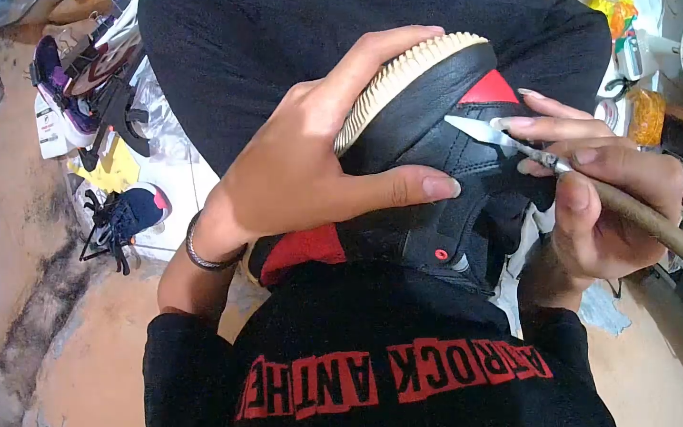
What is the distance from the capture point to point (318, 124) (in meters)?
0.14

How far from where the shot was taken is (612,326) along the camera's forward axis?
1.400ft

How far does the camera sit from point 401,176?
0.14 meters

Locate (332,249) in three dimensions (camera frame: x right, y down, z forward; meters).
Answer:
(-0.007, 0.026, 0.210)

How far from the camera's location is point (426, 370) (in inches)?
7.17

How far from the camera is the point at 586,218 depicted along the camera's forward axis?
0.281 ft

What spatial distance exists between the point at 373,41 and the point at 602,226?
5.93 inches

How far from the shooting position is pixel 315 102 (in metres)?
0.14

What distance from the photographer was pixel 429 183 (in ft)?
0.46

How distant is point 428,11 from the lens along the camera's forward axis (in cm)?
25.5

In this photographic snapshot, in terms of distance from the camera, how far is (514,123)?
12.0 cm

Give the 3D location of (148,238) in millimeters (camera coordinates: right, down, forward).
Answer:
(-463, 57, 581)

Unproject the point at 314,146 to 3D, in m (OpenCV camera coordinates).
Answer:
(-0.014, -0.034, 0.145)
